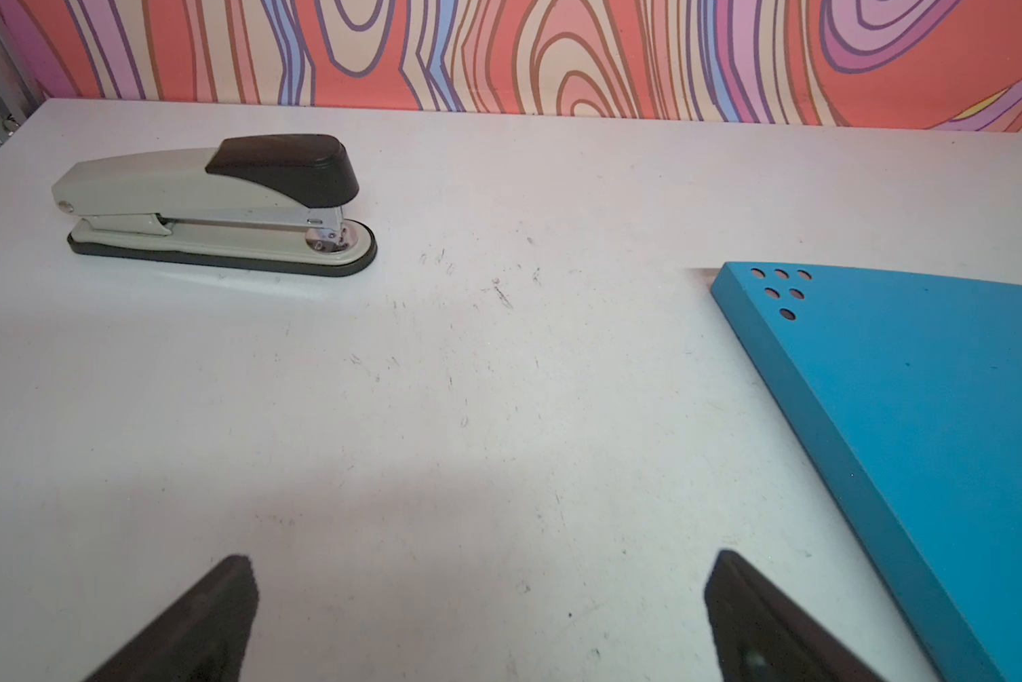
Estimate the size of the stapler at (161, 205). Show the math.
Actual size ~ 14.5 cm
Opposite edges: (57, 205), (342, 205)
Size in the image = 342 - 57 = 285 px
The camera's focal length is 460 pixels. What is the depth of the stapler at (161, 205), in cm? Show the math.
Depth = focal length * actual size / size in the image = 460 * 14.5 / 285 = 23.4 cm
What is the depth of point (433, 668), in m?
0.144
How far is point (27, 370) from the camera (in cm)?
19.7
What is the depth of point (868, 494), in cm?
18.0
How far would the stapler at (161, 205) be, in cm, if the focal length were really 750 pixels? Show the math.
Depth = focal length * actual size / size in the image = 750 * 14.5 / 285 = 38.2 cm
